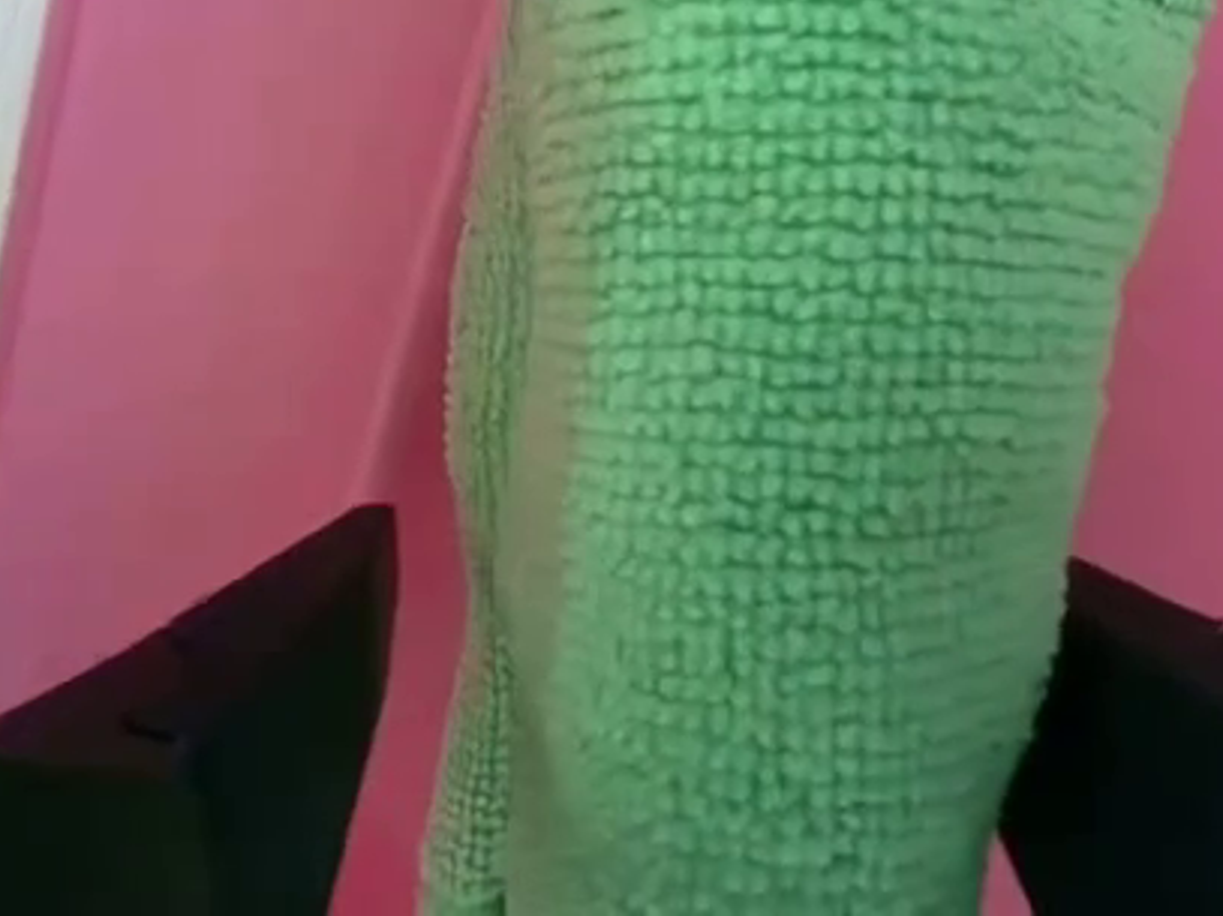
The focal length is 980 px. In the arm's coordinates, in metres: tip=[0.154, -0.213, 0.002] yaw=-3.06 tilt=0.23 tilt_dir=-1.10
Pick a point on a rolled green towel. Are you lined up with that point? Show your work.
Rolled green towel: pixel (815, 349)
Going straight down, the gripper lands at: (642, 555)
Gap right in the image: about 0.011 m
Gap up in the image: about 0.027 m
Image right, in the arm's axes = (cos(yaw), sin(yaw)) = (cos(-3.06), sin(-3.06)) = (-0.997, -0.082)
Image up, in the arm's axes = (-sin(yaw), cos(yaw)) = (0.082, -0.997)
Move = gap right * image right + gap up * image up = 0.011 * (-0.997, -0.082) + 0.027 * (0.082, -0.997) = (-0.009, -0.028) m
Goal = tip + move = (0.154, -0.213) + (-0.009, -0.028) = (0.145, -0.241) m
Distance to move = sqrt((-0.009)^2 + (-0.028)^2) = 0.029 m
Lined up (within 0.02 m)? 0.029 >= 0.02, so no
